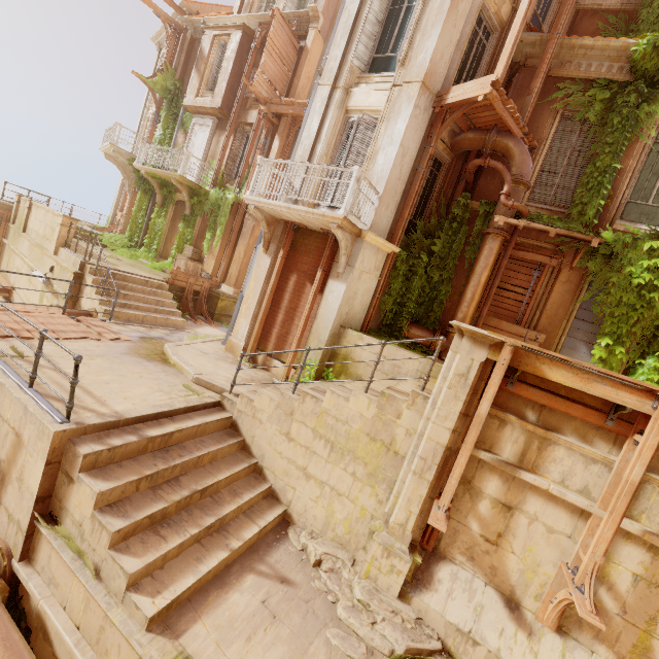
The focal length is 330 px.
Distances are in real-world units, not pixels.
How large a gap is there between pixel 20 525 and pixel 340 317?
6.83 metres

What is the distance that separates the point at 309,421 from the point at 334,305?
339cm

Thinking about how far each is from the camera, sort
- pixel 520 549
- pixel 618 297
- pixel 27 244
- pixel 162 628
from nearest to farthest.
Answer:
pixel 162 628 < pixel 520 549 < pixel 618 297 < pixel 27 244

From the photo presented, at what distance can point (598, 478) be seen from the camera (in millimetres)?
4449

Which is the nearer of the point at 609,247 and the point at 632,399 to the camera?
the point at 632,399

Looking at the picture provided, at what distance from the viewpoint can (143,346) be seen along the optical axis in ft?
28.6

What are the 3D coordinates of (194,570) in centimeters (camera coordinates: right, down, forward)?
(-183, 327, 446)

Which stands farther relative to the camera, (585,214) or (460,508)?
(585,214)

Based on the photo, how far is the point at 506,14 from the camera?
372 inches

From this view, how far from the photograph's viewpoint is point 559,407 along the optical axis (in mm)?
4656

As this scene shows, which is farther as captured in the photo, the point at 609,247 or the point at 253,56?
the point at 253,56

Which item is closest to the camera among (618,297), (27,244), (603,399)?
(603,399)

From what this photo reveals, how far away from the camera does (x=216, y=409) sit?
23.1 ft

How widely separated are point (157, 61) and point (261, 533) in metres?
28.3

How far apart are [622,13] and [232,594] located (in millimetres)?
18424

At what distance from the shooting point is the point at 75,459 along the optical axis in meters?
4.48

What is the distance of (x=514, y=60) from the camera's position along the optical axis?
963cm

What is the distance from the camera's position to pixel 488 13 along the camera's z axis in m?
9.22

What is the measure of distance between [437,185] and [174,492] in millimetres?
10327

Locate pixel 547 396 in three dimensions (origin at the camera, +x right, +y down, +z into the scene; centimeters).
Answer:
(312, 97, 472)

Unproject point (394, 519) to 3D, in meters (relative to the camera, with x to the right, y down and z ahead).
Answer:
(1.03, 3.00, 5.20)

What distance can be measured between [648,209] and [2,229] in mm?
26533

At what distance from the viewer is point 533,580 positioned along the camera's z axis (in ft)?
15.4
